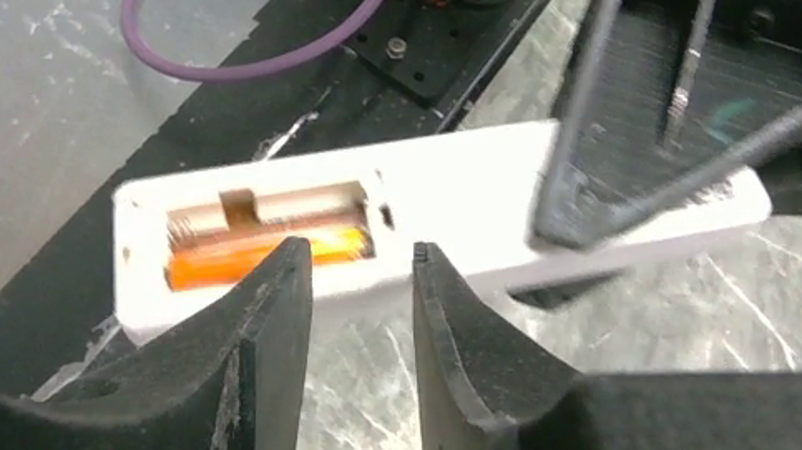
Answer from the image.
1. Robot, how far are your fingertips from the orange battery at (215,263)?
3.2 cm
